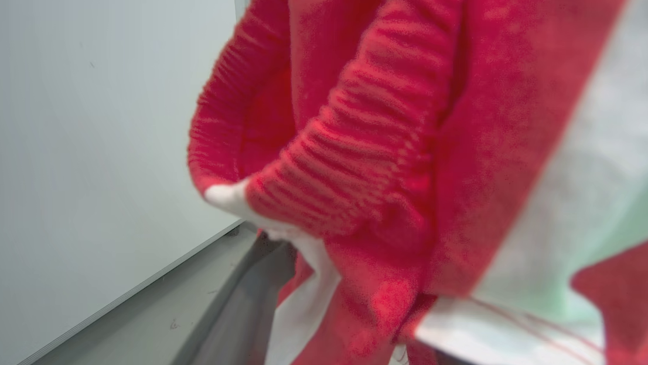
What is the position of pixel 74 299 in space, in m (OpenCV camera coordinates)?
(-0.441, 0.207, 0.517)

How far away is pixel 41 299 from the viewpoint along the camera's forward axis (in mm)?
471

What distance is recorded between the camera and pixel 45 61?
37.5cm

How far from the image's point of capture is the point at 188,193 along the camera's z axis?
644mm

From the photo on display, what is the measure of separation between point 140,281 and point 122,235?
0.128 m

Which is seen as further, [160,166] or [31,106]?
[160,166]

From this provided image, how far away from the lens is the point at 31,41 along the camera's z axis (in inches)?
13.96

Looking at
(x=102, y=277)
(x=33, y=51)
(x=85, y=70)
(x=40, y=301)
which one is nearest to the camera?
(x=33, y=51)

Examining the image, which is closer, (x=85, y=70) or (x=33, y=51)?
(x=33, y=51)

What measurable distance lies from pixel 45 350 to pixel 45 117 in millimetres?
421

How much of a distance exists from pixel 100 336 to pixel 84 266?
0.194m

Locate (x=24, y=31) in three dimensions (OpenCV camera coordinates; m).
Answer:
(-0.371, -0.186, 0.345)

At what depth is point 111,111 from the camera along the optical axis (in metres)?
0.464

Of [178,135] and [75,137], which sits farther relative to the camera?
[178,135]

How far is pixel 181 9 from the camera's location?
1.619ft

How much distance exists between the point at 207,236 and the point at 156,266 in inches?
5.02

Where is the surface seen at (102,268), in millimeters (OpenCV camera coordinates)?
(-407, 158, 540)

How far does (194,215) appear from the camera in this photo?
681 mm

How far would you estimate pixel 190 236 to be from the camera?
2.265 ft

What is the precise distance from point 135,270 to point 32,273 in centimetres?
17.2

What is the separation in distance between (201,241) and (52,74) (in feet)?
1.473

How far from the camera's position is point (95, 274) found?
534 millimetres

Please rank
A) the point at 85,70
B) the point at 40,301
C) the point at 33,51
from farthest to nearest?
1. the point at 40,301
2. the point at 85,70
3. the point at 33,51
